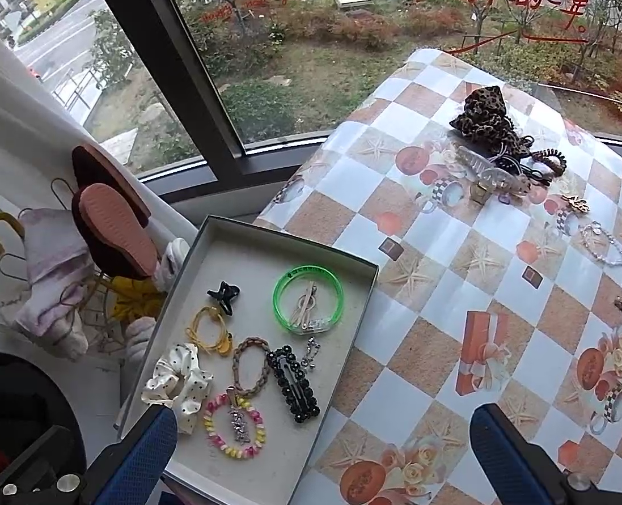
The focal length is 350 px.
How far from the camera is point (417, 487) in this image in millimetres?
287

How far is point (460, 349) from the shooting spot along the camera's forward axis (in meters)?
0.341

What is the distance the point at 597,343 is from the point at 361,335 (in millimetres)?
305

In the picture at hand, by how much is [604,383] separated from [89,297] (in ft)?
2.764

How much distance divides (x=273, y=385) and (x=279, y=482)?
0.107 metres

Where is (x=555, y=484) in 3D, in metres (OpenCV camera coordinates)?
(0.061, 0.054, 0.055)

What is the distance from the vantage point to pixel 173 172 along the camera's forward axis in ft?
3.361

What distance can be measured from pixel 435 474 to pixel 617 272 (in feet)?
1.196

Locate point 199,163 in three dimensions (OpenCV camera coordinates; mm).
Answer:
(-339, -281, 1015)

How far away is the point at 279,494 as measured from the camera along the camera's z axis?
0.301m

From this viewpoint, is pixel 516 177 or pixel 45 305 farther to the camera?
pixel 45 305

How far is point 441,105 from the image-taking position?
1.584ft

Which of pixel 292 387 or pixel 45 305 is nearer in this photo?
pixel 292 387

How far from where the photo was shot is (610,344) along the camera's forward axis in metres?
0.306

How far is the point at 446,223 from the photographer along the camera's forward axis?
1.324ft

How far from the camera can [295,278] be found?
15.52 inches

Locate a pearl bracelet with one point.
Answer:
[604, 245]

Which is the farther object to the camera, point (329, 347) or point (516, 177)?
point (516, 177)
